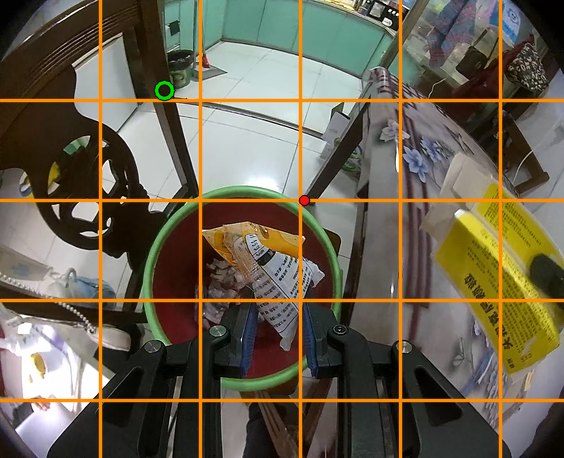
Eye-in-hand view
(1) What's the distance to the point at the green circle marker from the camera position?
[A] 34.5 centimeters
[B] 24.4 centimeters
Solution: B
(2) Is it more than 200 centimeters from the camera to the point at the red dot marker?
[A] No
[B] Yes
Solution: A
